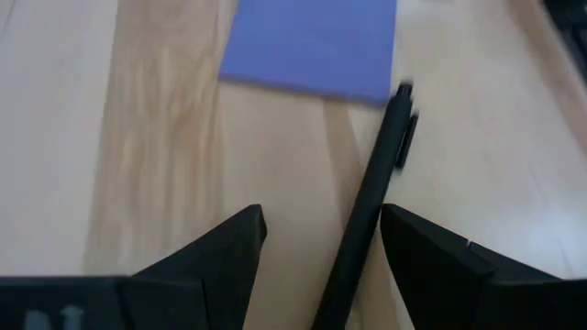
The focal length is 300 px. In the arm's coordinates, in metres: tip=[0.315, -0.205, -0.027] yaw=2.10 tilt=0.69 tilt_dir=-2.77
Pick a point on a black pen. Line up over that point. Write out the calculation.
Black pen: pixel (371, 193)
Where the gripper would land: (320, 221)
Gap right in the image: about 0.017 m
Gap up in the image: about 0.010 m
Image right, in the arm's axes = (cos(yaw), sin(yaw)) = (cos(2.10), sin(2.10)) = (-0.505, 0.863)
Image up, in the arm's axes = (-sin(yaw), cos(yaw)) = (-0.863, -0.505)
Move = gap right * image right + gap up * image up = 0.017 * (-0.505, 0.863) + 0.010 * (-0.863, -0.505) = (-0.017, 0.010) m
New position = tip + move = (0.315, -0.205) + (-0.017, 0.010) = (0.298, -0.195) m
Length of the move = sqrt((-0.017)^2 + 0.010^2) = 0.01972 m
Lined up to begin with (within 0.02 m)? 0.01972 < 0.02, so yes
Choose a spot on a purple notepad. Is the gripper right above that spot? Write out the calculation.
Purple notepad: pixel (312, 46)
Where the gripper would land: (320, 221)
Gap right in the image: about -0.002 m
Gap up in the image: about 0.079 m
Image right, in the arm's axes = (cos(yaw), sin(yaw)) = (cos(2.10), sin(2.10)) = (-0.505, 0.863)
Image up, in the arm's axes = (-sin(yaw), cos(yaw)) = (-0.863, -0.505)
Move = gap right * image right + gap up * image up = -0.002 * (-0.505, 0.863) + 0.079 * (-0.863, -0.505) = (-0.067, -0.042) m
New position = tip + move = (0.315, -0.205) + (-0.067, -0.042) = (0.248, -0.247) m
Length of the move = sqrt((-0.067)^2 + (-0.042)^2) = 0.079 m
Lined up (within 0.02 m)? 0.079 >= 0.02, so no
